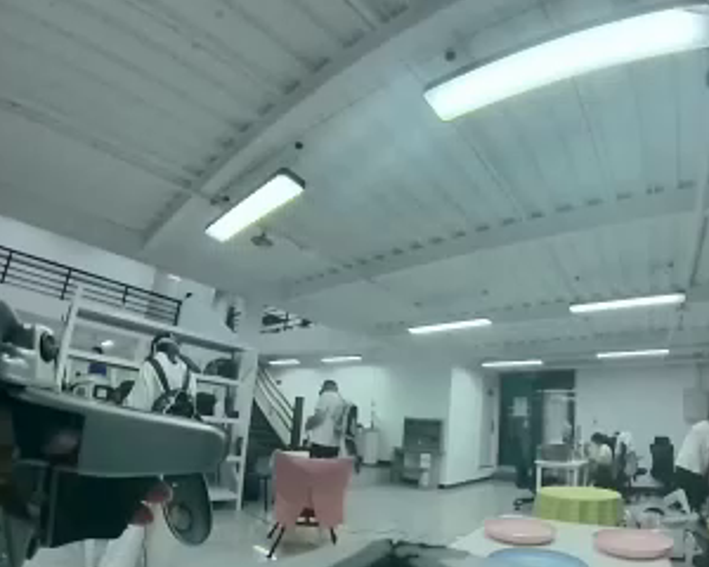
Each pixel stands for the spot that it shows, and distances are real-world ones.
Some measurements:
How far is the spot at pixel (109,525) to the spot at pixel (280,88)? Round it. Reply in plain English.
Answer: It's about 2.3 m.
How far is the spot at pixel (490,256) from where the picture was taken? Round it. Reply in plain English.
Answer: Looks like 3.6 m.
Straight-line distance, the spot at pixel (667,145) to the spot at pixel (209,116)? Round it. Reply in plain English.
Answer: 3.0 m or so.
